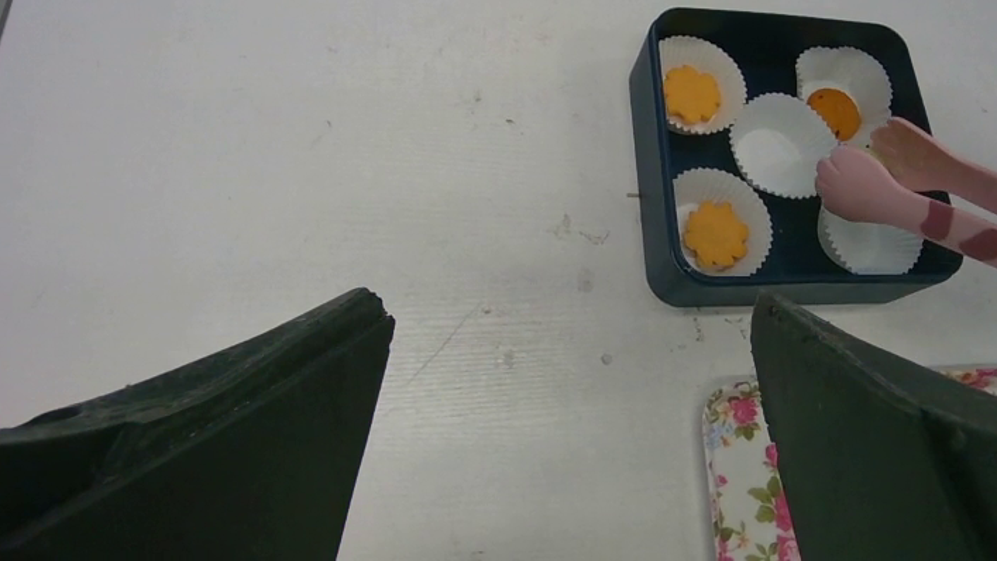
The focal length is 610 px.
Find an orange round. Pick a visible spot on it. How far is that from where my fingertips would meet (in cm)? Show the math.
Where the fingertips would meet: at (563, 300), depth: about 14.9 cm
Orange round: at (835, 106), depth: about 44.9 cm
Forward = object depth - fingertip depth = 44.9 - 14.9 = 30.0 cm
Right of the fingertips: about 19.0 cm
Down from the fingertips: about -10.9 cm
Distance = sqrt(forward^2 + right^2 + down^2) = sqrt(30.0^2 + 19.0^2 + (-10.9)^2) = 37.1 cm
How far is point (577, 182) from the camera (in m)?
0.402
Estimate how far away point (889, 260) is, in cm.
38.6
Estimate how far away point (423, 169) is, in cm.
38.7
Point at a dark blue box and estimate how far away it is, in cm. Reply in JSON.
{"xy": [765, 40], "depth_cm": 42.8}
